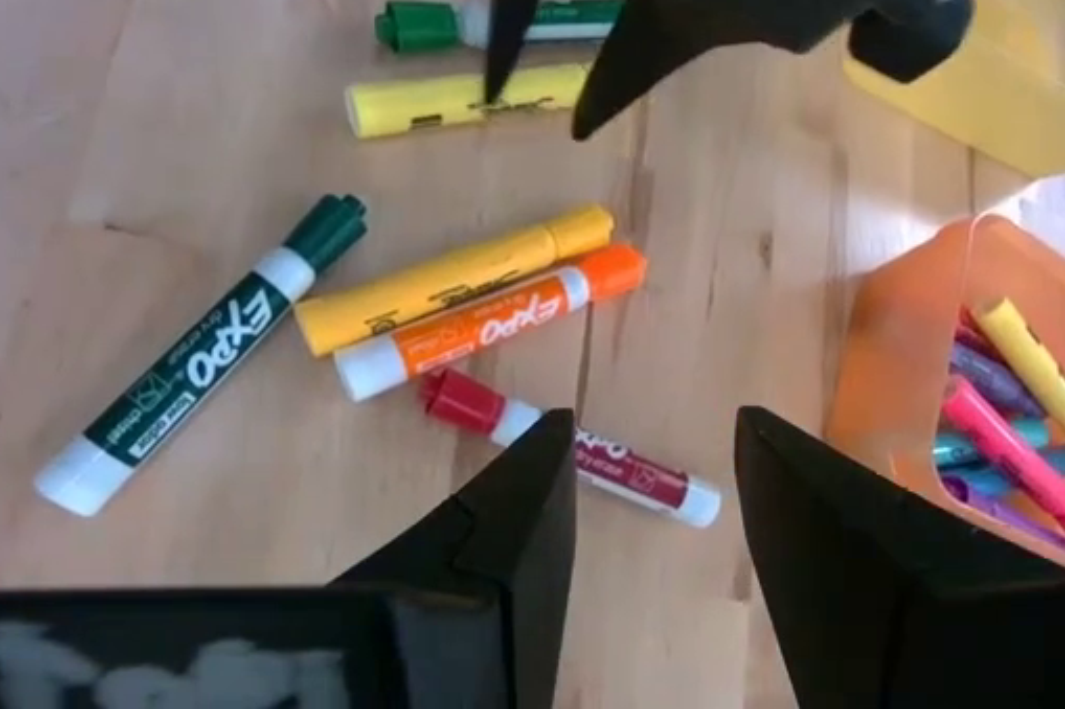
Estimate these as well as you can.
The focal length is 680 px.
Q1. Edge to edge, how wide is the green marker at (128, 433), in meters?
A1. roughly 0.017 meters

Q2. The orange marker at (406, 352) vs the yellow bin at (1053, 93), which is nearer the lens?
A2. The orange marker, by the look of it.

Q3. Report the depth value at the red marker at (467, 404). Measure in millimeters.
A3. Roughly 230 millimeters from the viewpoint.

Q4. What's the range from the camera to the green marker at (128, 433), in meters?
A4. Approximately 0.187 meters.

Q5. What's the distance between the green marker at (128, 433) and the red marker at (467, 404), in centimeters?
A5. Estimated: 9.6 centimeters.

